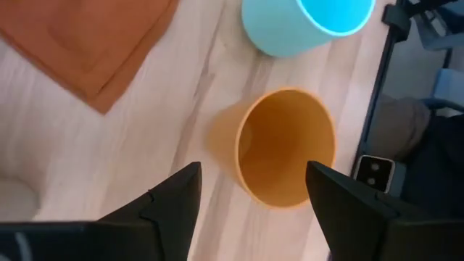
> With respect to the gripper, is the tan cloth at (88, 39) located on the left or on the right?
left
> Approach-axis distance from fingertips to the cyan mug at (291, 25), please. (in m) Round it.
0.10
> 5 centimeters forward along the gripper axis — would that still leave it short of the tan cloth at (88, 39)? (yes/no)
yes
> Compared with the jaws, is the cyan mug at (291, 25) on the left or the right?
right
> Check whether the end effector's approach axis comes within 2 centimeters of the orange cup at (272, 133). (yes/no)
no
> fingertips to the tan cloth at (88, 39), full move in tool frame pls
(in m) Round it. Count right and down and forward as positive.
(-0.12, -0.06, 0.10)
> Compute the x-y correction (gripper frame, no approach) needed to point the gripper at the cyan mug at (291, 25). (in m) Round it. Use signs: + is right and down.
(0.03, -0.07)
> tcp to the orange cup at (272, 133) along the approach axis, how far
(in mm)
104
